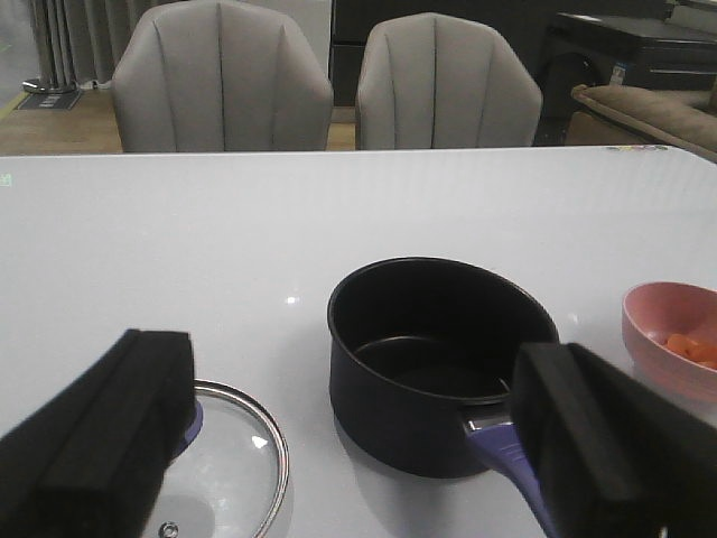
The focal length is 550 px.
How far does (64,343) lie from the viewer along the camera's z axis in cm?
48.5

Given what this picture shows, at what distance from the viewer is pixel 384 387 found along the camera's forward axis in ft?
1.163

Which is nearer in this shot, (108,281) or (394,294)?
(394,294)

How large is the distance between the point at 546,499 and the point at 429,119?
1.404 m

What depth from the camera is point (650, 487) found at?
0.074 meters

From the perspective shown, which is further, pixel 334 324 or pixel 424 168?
pixel 424 168

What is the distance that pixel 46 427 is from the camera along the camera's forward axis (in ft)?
0.252

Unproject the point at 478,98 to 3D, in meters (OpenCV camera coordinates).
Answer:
(0.306, -0.374, 1.412)

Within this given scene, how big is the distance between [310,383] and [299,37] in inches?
41.12

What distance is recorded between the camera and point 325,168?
883 mm

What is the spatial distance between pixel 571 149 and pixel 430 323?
697 mm

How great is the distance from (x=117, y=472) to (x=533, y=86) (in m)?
1.424

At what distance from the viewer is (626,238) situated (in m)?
0.749

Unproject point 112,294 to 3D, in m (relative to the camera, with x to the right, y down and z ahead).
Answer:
(-0.246, 0.050, 0.551)

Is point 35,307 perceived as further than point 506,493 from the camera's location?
Yes

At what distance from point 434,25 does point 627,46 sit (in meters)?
0.942

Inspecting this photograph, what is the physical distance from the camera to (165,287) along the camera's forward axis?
56.7 cm

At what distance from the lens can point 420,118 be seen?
142.3cm

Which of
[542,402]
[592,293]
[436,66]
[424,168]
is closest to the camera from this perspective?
[542,402]

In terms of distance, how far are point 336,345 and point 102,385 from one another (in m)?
0.308

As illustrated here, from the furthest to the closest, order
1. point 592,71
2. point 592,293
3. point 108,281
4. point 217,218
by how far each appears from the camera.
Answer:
point 592,71, point 217,218, point 592,293, point 108,281

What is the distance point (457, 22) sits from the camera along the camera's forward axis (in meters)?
1.405

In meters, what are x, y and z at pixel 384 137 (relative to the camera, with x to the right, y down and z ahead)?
(0.062, -0.262, 1.349)
